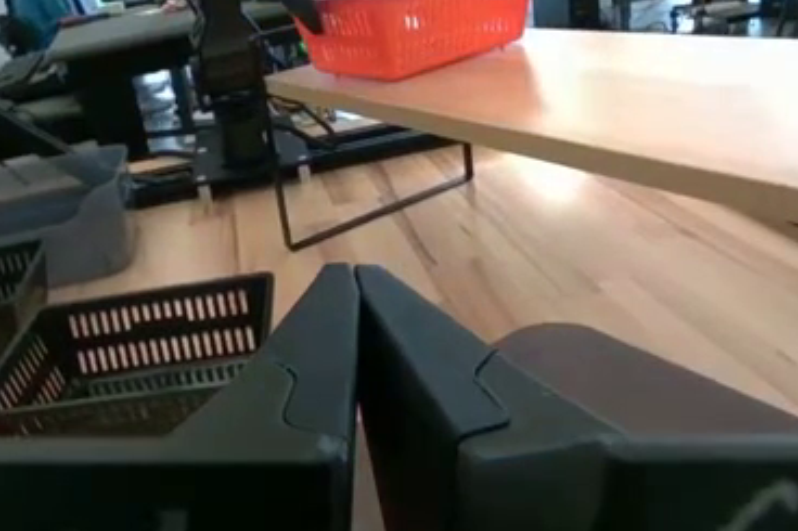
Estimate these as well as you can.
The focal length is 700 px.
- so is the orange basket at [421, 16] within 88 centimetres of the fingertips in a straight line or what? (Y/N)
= Y
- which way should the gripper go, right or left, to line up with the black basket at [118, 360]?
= left
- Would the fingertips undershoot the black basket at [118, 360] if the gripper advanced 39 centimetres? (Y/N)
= N
